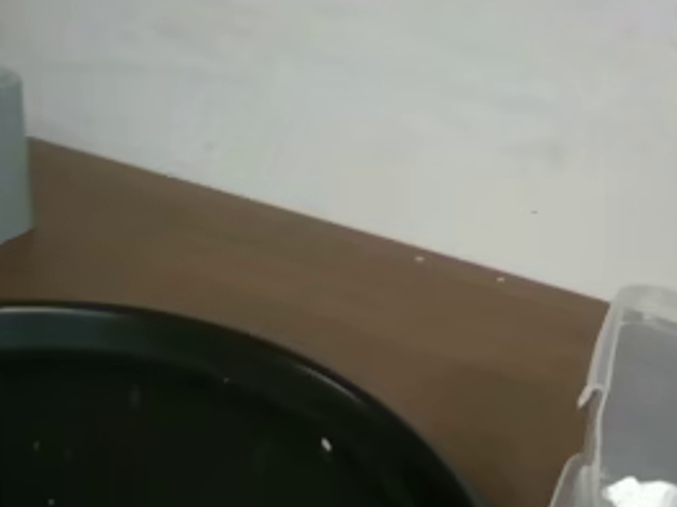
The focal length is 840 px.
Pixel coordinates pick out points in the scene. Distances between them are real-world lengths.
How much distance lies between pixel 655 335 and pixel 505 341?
0.171 metres

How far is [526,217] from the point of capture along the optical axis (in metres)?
0.615

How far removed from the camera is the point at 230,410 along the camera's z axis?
0.411 m

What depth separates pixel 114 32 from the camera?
677 mm

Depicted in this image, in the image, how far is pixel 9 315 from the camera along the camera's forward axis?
432 mm

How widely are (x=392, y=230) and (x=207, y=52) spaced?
0.198 m

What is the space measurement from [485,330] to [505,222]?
11.2 cm

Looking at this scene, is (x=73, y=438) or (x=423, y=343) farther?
(x=423, y=343)

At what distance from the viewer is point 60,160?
69.5cm

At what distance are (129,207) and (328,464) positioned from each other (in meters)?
0.322

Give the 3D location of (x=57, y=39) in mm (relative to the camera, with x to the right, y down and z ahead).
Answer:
(-231, -175, 696)

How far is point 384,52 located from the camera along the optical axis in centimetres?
60.8

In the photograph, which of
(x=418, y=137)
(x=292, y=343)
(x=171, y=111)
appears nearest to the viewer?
(x=292, y=343)

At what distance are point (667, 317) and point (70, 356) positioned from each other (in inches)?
11.53

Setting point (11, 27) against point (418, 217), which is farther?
point (11, 27)

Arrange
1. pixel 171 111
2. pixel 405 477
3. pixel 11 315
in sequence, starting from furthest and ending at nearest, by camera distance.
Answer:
1. pixel 171 111
2. pixel 11 315
3. pixel 405 477

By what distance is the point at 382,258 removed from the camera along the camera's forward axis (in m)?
0.618

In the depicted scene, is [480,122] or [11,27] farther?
[11,27]

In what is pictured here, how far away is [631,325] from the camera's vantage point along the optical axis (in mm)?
367

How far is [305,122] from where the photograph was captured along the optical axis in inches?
25.49

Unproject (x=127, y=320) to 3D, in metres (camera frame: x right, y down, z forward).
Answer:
(-0.113, 0.036, 0.445)

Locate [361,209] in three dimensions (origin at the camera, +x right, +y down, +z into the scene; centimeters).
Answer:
(1.8, -3.3, 65.6)

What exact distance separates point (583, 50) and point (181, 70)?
304mm
